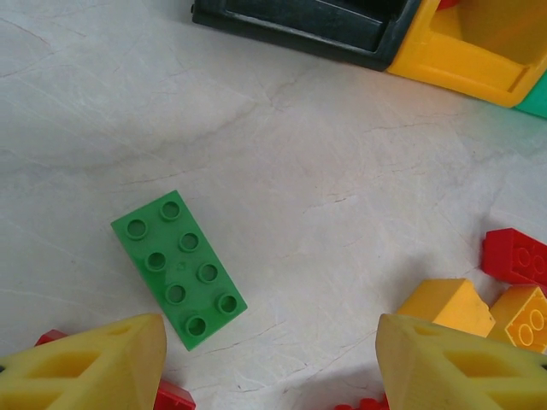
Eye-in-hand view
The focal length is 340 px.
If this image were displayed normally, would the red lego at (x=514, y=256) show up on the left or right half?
right
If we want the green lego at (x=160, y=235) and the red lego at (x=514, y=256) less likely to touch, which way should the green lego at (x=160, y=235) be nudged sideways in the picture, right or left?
left
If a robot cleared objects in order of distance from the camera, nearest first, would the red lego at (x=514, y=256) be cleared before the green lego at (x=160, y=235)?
no
